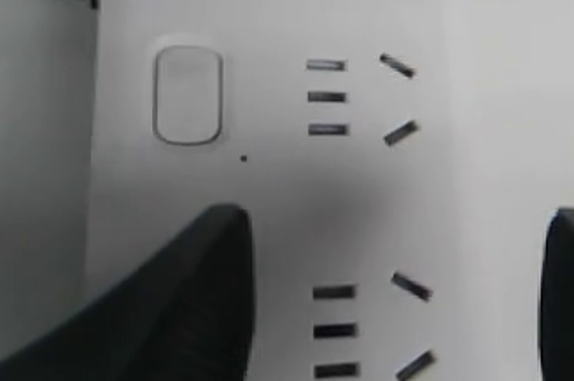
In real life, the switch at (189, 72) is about 1.8 centimetres long.
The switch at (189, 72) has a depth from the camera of 15.7 centimetres.
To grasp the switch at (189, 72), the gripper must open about 1.2 centimetres.
